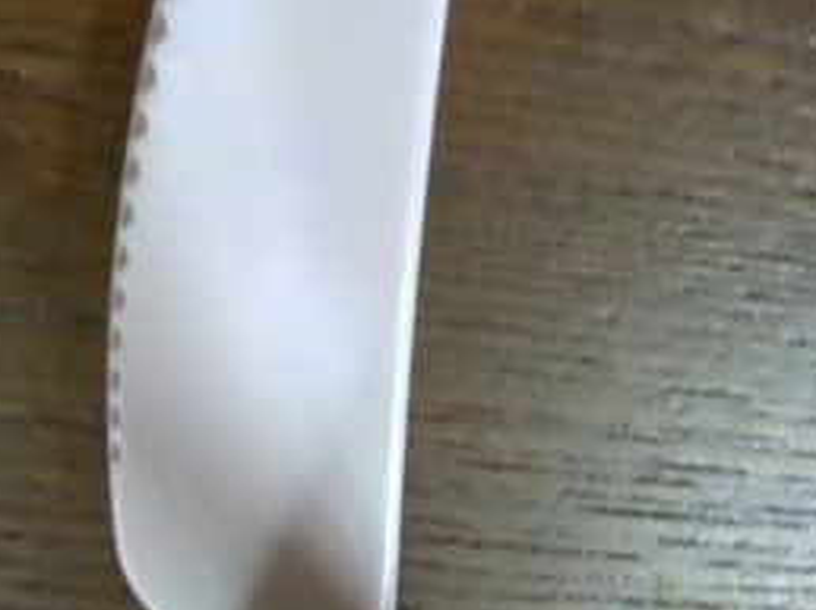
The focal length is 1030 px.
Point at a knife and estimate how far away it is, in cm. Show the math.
Pixel: (279, 267)
Opposite edges: (110, 340), (409, 363)
Apparent size = sqrt((409 - 110)^2 + (363 - 340)^2) = 300 px
True size: about 2.2 cm
Distance = focal length * true size / apparent size = 1030 * 2.2 / 300 = 7.6 cm
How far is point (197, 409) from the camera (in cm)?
7.9
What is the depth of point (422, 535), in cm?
8.9
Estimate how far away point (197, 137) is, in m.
0.069
